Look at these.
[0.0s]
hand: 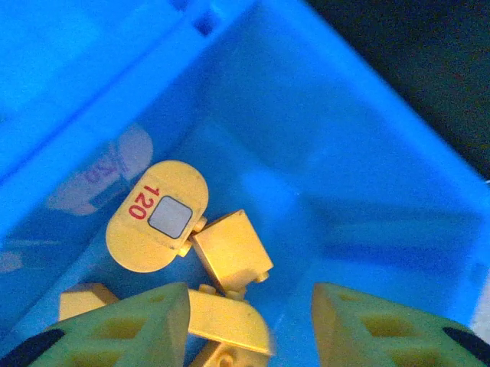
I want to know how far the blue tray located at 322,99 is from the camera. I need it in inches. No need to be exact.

The depth is 5 inches.

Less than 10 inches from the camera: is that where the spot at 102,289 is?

Yes.

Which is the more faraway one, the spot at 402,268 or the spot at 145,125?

The spot at 402,268 is further away.

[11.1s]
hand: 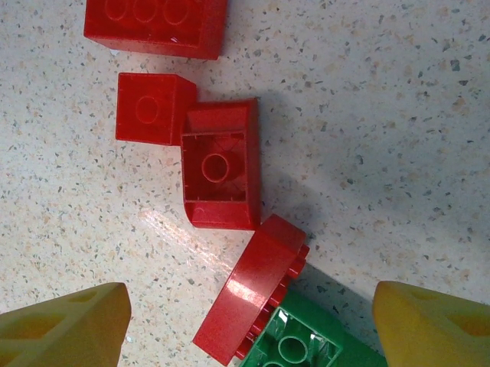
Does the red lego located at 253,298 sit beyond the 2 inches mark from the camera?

Yes.

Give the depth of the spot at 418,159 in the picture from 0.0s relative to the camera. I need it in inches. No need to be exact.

5 inches from the camera.

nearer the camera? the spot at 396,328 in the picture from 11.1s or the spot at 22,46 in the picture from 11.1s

The spot at 396,328 in the picture from 11.1s is closest.

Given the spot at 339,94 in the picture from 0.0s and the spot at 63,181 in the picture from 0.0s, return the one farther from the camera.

The spot at 339,94 in the picture from 0.0s is further away.

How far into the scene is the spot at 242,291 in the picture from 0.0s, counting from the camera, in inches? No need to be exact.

7 inches or so.

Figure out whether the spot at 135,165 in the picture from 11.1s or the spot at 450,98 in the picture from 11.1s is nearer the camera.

Closer: the spot at 450,98 in the picture from 11.1s

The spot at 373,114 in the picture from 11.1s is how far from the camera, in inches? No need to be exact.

Roughly 5 inches from the viewpoint.

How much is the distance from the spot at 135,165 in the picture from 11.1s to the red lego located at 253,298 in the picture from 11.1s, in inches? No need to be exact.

It comes to 4 inches.

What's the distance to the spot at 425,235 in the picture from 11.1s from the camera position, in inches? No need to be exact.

The camera is 5 inches from the spot at 425,235 in the picture from 11.1s.

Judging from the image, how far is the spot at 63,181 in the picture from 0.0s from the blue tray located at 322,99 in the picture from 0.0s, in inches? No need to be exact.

Roughly 4 inches in a straight line.

